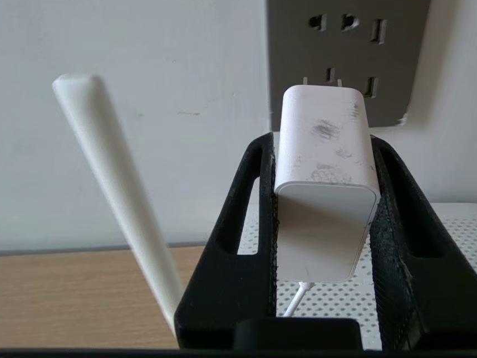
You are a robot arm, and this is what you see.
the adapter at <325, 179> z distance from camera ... 93 millimeters
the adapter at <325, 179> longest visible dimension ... 68 millimeters
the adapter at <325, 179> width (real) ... 27 millimeters
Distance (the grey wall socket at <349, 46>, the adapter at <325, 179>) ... 123 millimeters
